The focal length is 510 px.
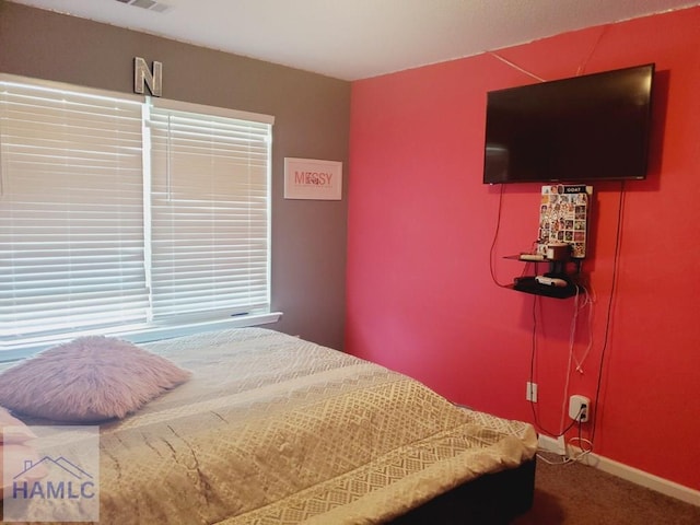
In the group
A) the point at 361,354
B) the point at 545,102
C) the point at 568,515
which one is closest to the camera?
the point at 568,515

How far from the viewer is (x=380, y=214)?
3.81 metres

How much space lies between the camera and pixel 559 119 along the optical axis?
8.79ft

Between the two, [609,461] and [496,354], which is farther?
[496,354]

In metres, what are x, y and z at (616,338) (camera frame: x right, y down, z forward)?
(1.38, 0.39, 2.63)

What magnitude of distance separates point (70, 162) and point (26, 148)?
0.69ft

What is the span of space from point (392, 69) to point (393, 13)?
3.40ft

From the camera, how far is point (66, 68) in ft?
8.84

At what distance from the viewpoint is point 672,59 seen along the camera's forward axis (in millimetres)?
2381

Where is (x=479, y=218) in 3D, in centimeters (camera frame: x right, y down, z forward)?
(82, -28, 319)

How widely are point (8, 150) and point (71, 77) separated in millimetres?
509

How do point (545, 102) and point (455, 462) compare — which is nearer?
point (455, 462)

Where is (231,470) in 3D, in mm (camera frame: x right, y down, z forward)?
(-372, 653, 1587)

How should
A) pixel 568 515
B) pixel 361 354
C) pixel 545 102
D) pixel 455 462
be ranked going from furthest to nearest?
pixel 361 354
pixel 545 102
pixel 568 515
pixel 455 462

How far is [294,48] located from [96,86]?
118cm

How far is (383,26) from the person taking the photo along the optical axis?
2.73 metres

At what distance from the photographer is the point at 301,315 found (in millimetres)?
3822

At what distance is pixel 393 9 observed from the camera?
2492mm

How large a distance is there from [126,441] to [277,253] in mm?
2151

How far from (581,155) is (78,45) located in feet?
8.93

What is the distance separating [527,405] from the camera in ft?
9.91

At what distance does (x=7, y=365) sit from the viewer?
227 cm
